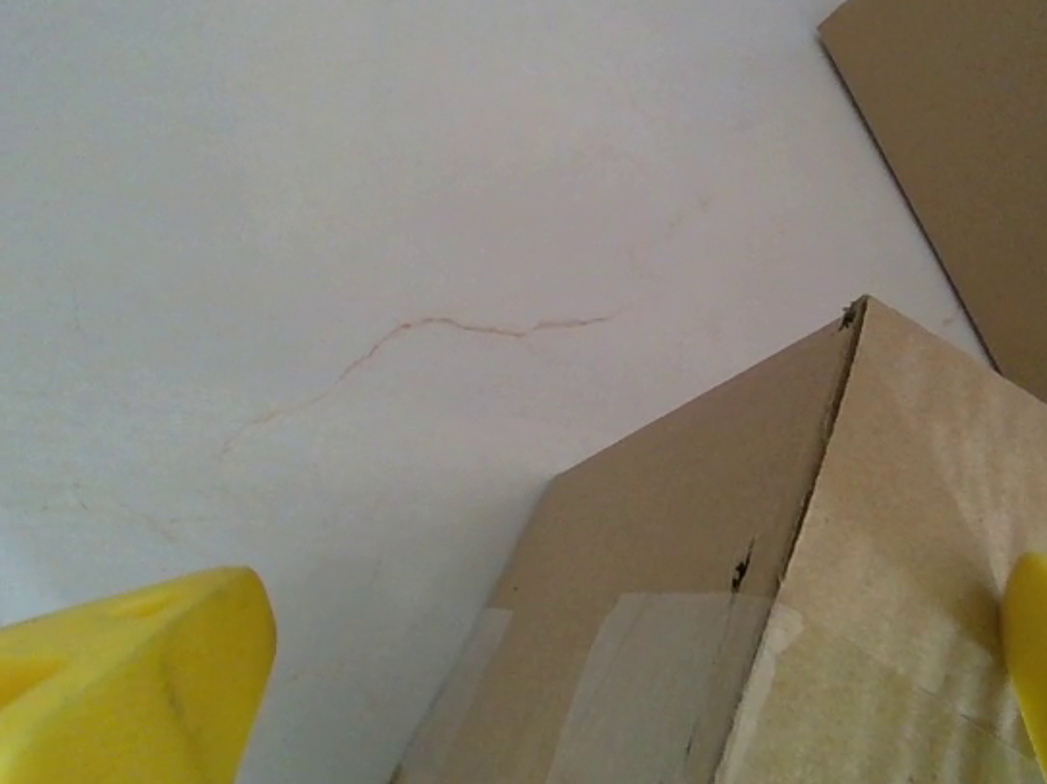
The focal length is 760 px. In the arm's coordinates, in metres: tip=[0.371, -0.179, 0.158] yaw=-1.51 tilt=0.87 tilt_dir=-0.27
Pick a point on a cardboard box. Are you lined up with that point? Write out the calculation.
Cardboard box: at (748, 595)
Where the gripper would land if it went straight down: (455, 610)
Offset right in the image: about 0.016 m
Offset up in the image: about 0.001 m
Image right, in the arm's axes = (cos(yaw), sin(yaw)) = (cos(-1.51), sin(-1.51)) = (0.061, -0.998)
Image up, in the arm's axes = (-sin(yaw), cos(yaw)) = (0.998, 0.061)
Move = offset right * image right + offset up * image up = 0.016 * (0.061, -0.998) + 0.001 * (0.998, 0.061) = (0.002, -0.016) m
Goal = tip + move = (0.371, -0.179) + (0.002, -0.016) = (0.373, -0.195) m
Distance to move = sqrt(0.002^2 + (-0.016)^2) = 0.016 m
Lined up (within 0.02 m)? 0.016 < 0.02, so yes
